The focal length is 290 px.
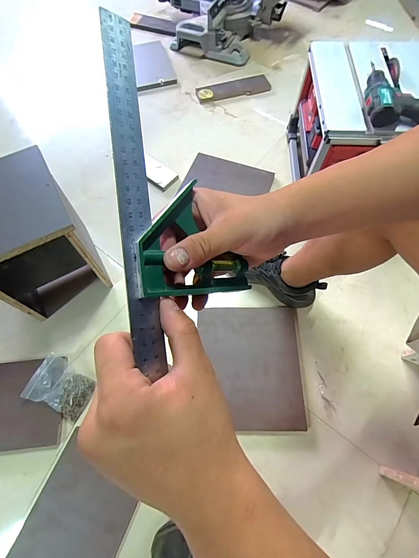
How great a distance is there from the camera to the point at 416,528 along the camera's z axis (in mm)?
620

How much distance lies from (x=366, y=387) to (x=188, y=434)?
730 millimetres

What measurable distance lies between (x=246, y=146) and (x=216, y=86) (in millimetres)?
335

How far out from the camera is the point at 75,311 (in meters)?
0.831

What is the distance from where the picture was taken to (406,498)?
64.4 centimetres

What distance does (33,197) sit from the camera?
0.599m

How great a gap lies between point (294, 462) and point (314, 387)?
173 millimetres

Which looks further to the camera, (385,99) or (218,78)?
(218,78)

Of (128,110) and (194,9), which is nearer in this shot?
(128,110)

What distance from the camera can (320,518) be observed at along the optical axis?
0.638m

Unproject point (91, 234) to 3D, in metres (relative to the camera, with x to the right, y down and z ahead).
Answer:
(-0.379, -0.143, 0.939)

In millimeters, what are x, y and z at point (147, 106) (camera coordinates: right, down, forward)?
(-247, -690, 1165)

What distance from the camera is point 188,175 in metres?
0.998

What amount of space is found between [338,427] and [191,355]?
0.674 m

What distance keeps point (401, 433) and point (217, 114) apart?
3.913ft

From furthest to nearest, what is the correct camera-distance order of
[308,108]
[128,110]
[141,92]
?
[141,92], [308,108], [128,110]

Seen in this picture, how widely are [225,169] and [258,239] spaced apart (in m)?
0.866

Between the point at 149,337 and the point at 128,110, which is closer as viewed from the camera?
the point at 149,337

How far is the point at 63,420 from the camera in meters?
0.709

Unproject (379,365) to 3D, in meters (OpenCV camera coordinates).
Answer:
(0.436, 0.222, 0.762)

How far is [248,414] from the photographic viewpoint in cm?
69.6

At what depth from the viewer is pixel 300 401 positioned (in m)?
0.722

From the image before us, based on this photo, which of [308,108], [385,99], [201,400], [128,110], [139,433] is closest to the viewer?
[139,433]
